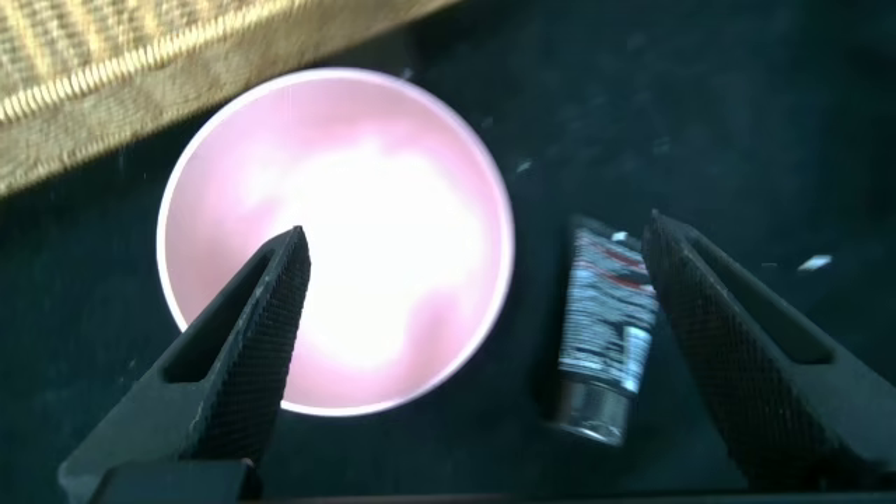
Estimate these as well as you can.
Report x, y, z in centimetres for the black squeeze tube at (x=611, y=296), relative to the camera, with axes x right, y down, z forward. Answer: (10.3, 2.7, 27.0)
